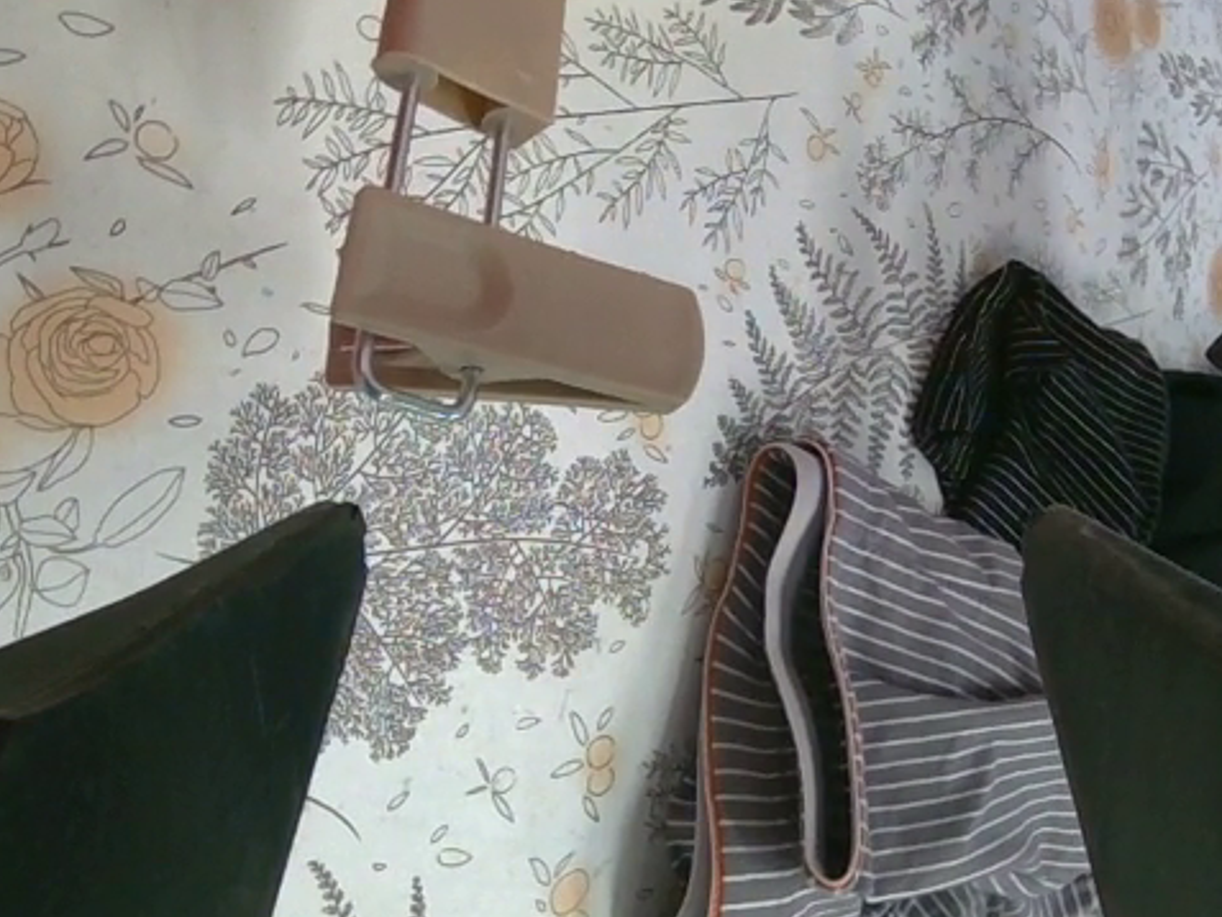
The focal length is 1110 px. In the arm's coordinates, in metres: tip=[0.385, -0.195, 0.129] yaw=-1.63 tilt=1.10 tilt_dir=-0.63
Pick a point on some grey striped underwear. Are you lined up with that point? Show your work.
Grey striped underwear: at (890, 833)
Spot straight below the gripper: (280, 463)
Gap right in the picture ≈ 0.163 m
Gap up in the picture ≈ -0.117 m
Picture right, in the arm's axes = (cos(yaw), sin(yaw)) = (cos(-1.63), sin(-1.63)) = (-0.059, -0.998)
Picture up, in the arm's axes = (-sin(yaw), cos(yaw)) = (0.998, -0.059)
Move = gap right × picture right + gap up × picture up = 0.163 × (-0.059, -0.998) + (-0.117) × (0.998, -0.059) = (-0.126, -0.156) m
Goal = tip + move = (0.385, -0.195) + (-0.126, -0.156) = (0.259, -0.351) m
Length of the move = √((-0.126)² + (-0.156)²) = 0.201 m
Lined up (within 0.02 m)? 0.201 ≥ 0.02, so no
